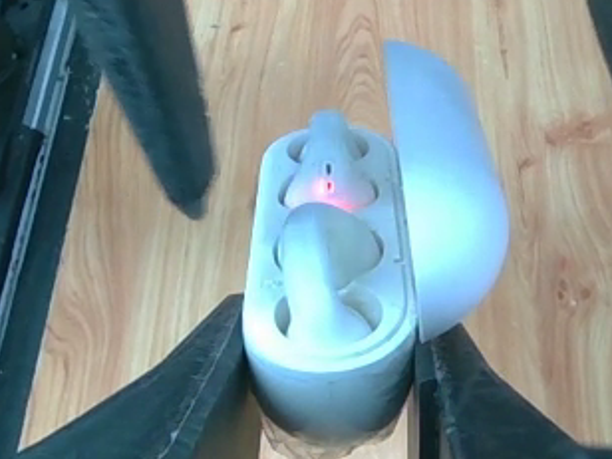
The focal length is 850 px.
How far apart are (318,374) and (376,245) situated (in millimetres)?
22

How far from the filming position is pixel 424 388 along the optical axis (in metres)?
0.102

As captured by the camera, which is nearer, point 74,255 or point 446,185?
point 446,185

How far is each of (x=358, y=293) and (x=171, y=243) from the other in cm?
36.6

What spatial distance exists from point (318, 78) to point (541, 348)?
0.209 metres

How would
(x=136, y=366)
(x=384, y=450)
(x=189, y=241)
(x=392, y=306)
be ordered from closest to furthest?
(x=392, y=306), (x=384, y=450), (x=136, y=366), (x=189, y=241)

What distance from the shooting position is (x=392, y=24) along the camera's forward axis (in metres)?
0.505

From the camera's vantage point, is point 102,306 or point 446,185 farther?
point 102,306

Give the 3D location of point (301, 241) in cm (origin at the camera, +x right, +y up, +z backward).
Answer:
(0.0, -0.2, -11.6)

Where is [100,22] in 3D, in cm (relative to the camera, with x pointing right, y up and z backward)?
(-2.2, 2.3, -9.5)

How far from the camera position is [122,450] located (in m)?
0.084

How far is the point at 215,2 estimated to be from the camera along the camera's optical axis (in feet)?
1.817

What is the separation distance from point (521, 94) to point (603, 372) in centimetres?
16.1

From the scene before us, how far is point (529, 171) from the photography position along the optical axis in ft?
1.415

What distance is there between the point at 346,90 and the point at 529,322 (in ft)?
0.580

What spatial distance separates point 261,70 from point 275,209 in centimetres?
39.3

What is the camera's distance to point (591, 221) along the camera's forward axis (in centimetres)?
40.9

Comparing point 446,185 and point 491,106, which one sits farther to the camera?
point 491,106

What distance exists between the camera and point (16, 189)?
51.7 centimetres

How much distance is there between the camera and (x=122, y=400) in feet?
0.332

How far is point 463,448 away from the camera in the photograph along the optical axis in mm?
81

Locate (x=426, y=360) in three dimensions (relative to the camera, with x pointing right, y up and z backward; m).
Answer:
(0.016, -0.017, -0.109)

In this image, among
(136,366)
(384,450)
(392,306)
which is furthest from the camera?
(136,366)
